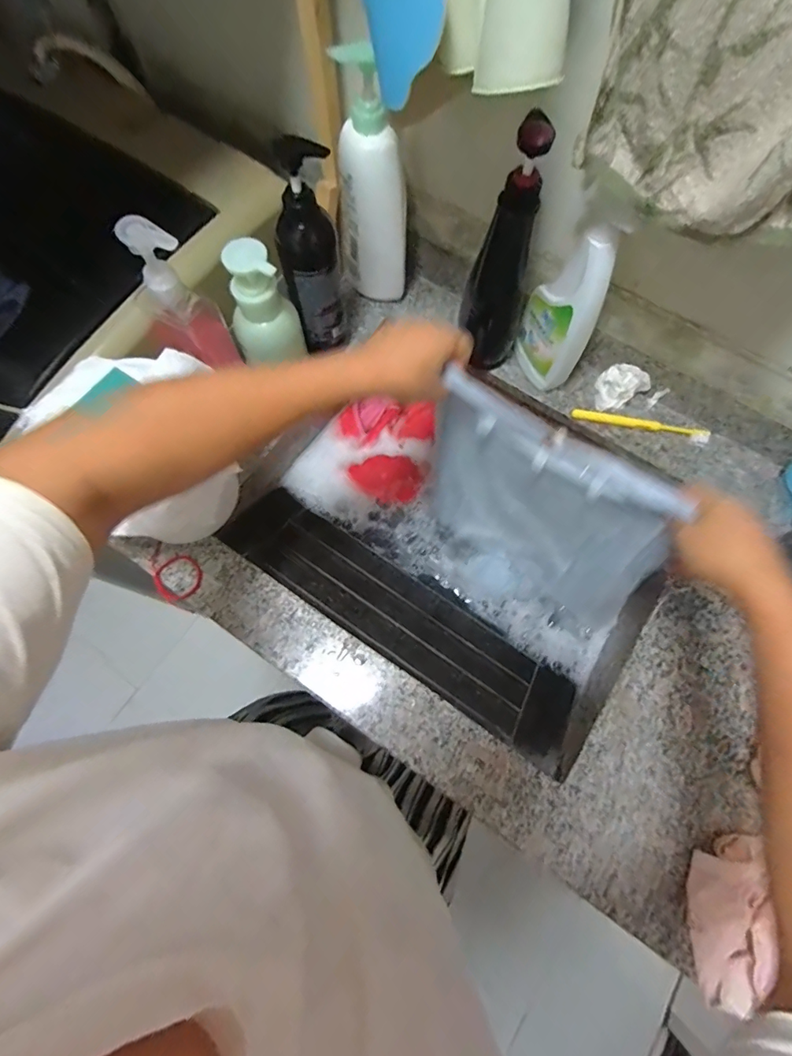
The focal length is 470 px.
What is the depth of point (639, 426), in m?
0.608
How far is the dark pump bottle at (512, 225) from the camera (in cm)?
53.0
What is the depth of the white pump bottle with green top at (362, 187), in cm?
56.2
